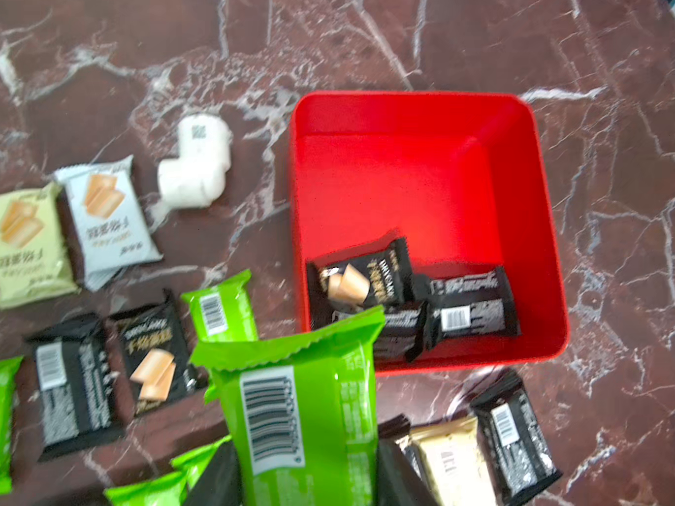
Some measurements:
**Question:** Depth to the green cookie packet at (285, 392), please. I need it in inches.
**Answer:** The depth is 3.4 in.

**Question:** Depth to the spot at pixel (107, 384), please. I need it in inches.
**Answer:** The depth is 8.5 in.

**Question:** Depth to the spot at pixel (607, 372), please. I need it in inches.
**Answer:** The depth is 12.3 in.

